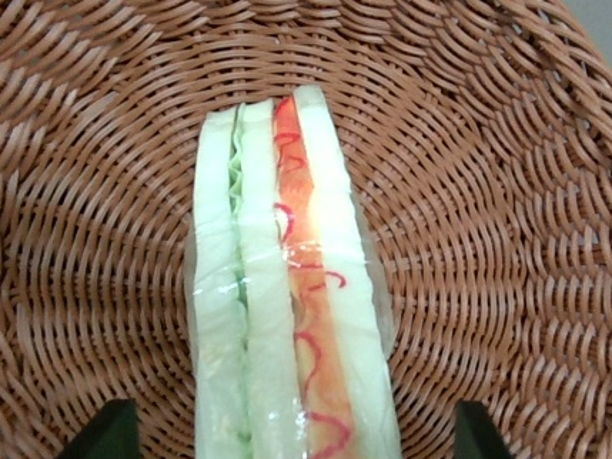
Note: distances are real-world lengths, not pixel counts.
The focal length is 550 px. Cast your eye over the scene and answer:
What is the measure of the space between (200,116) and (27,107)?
0.06m

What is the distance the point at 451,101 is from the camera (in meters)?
0.23

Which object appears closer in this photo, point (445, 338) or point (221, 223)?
point (221, 223)

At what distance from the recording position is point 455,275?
9.22 inches

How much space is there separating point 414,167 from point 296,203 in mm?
85

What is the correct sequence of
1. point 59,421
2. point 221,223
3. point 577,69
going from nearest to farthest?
point 221,223, point 577,69, point 59,421

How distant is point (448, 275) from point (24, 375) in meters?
0.18

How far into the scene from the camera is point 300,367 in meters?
0.14

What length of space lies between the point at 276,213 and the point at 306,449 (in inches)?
2.58

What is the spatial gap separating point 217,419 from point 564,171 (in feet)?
0.53

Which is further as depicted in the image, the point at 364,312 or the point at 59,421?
the point at 59,421

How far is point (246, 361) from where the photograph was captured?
0.14 meters

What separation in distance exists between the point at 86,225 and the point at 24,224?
25 mm

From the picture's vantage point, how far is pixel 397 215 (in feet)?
0.76

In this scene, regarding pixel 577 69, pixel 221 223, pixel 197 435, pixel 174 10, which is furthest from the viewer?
pixel 174 10

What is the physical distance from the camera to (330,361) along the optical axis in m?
0.14

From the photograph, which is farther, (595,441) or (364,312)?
(595,441)

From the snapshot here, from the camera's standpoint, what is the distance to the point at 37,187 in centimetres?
23.0

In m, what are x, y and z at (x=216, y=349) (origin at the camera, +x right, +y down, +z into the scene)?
(-0.023, 0.031, 0.146)

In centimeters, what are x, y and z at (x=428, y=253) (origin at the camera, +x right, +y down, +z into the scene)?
(5.2, 1.0, 23.3)

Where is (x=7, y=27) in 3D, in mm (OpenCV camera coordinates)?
(-100, -68, 192)

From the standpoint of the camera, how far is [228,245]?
16.0 centimetres

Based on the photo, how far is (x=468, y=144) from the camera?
0.763 ft
